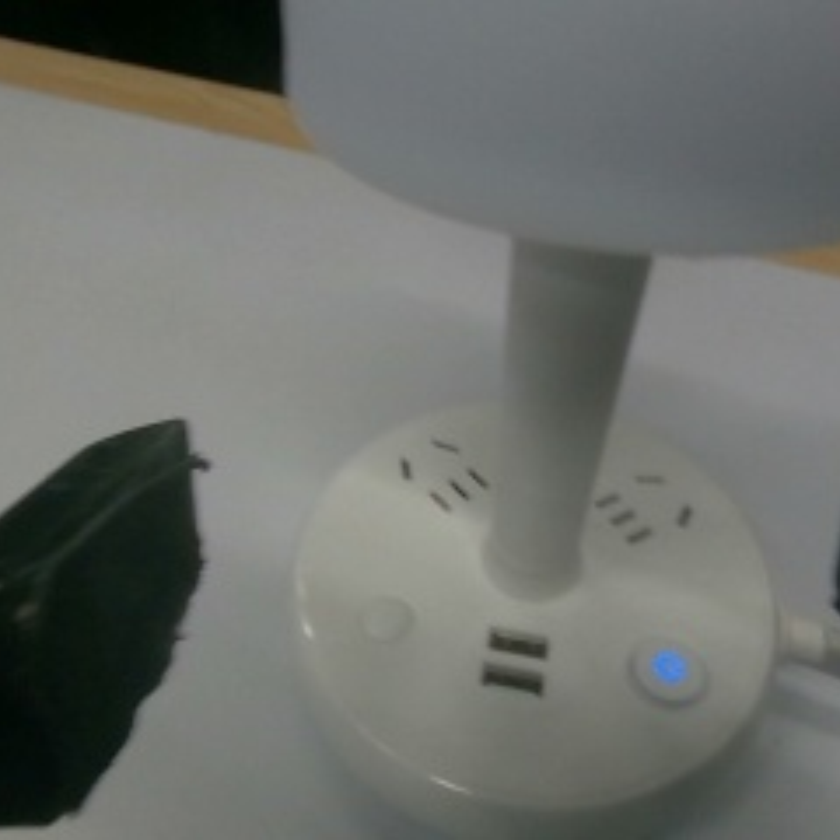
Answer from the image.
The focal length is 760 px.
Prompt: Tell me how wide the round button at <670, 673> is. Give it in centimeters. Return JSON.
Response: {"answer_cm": 1.6}

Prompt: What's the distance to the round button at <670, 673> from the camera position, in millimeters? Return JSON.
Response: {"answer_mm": 165}

